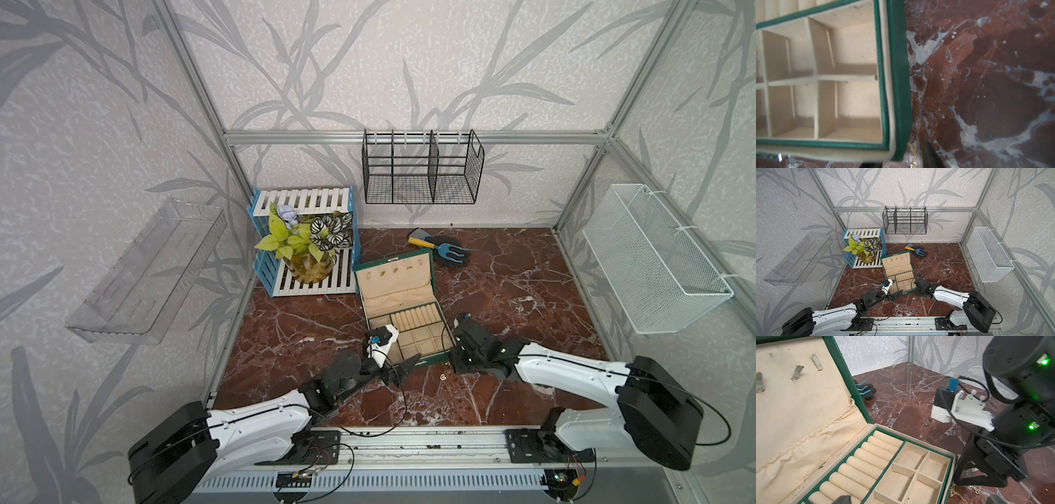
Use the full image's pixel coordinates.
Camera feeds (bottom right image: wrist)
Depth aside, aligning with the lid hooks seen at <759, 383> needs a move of 20.2 cm to the left and 4.1 cm up.
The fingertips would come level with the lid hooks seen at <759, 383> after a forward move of 12.7 cm.
